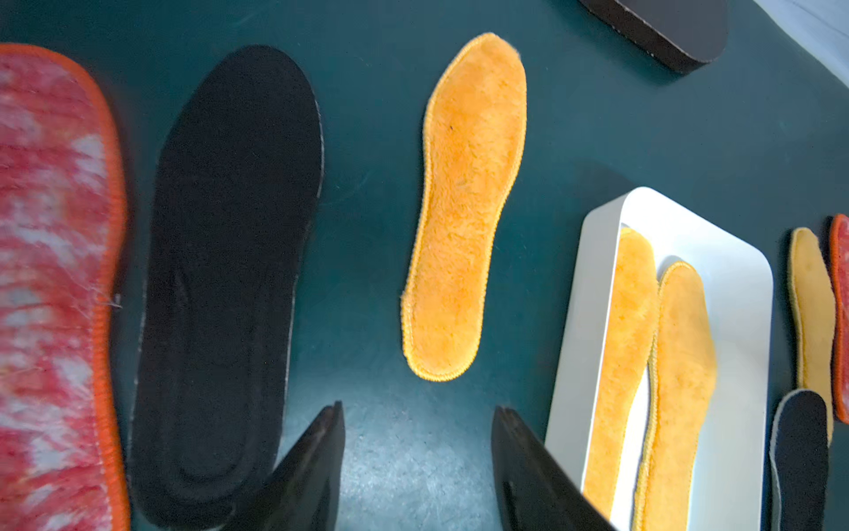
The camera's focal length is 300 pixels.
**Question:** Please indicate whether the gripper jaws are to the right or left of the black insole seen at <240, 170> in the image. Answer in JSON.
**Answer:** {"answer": "right"}

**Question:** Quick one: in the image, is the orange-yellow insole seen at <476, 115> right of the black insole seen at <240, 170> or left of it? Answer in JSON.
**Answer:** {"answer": "right"}

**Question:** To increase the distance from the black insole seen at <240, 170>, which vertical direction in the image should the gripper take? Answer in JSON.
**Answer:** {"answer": "down"}

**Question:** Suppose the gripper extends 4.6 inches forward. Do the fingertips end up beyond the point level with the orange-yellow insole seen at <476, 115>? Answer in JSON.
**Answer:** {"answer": false}

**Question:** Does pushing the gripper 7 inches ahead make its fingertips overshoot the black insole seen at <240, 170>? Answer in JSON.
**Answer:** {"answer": true}

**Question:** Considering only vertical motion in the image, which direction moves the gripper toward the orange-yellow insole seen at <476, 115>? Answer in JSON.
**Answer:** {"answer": "up"}

